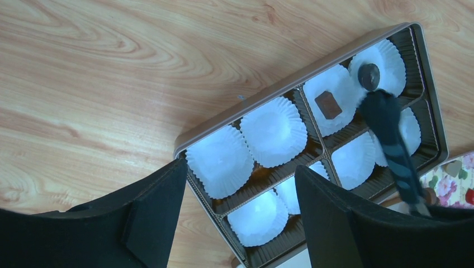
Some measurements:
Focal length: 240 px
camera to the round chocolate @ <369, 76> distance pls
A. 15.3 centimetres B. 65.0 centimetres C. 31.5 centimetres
C. 31.5 centimetres
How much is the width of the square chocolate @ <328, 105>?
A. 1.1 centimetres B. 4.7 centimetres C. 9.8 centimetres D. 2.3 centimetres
D. 2.3 centimetres
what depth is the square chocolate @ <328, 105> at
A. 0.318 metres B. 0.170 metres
A. 0.318 metres
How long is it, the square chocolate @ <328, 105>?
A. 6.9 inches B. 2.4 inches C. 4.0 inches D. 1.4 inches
D. 1.4 inches
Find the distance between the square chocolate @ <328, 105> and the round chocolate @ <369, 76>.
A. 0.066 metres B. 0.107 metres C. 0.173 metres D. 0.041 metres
A. 0.066 metres
